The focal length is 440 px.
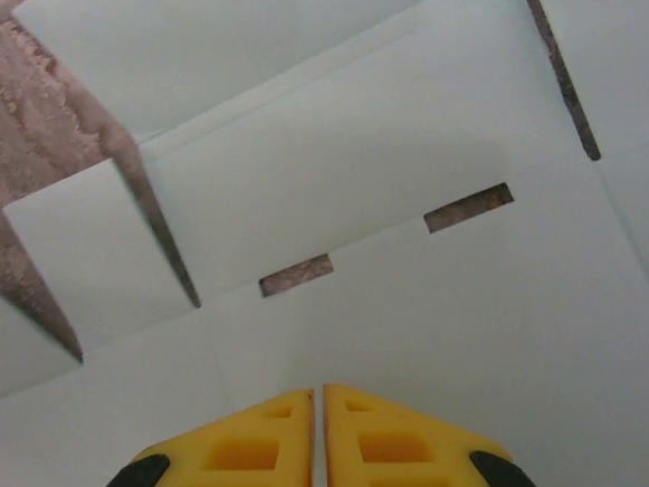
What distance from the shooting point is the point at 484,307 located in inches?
4.09

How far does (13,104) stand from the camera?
0.460ft

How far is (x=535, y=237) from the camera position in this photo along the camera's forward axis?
103 millimetres

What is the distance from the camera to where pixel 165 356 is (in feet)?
0.392

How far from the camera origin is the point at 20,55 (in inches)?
5.58

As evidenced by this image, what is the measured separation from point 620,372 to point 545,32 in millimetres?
82

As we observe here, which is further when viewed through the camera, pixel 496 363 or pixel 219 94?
pixel 219 94

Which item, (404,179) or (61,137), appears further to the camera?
(61,137)

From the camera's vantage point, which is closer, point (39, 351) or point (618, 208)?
point (618, 208)

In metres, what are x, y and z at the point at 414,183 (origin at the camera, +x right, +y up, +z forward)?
(0.023, 0.015, 0.110)

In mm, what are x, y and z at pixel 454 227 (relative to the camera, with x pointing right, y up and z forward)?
(32, 4, 107)

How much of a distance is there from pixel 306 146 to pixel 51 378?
101 millimetres

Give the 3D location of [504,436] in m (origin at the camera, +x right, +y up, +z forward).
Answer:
(0.041, -0.044, 0.100)

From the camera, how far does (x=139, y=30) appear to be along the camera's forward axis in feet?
0.435

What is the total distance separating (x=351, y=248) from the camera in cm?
11.2

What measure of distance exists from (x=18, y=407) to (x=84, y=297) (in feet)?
0.129

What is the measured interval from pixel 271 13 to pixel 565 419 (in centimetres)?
12.8

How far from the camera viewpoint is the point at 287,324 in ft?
0.372

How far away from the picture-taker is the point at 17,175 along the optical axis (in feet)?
0.449

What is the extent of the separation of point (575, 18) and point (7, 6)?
176 mm

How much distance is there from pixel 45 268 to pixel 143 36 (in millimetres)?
78
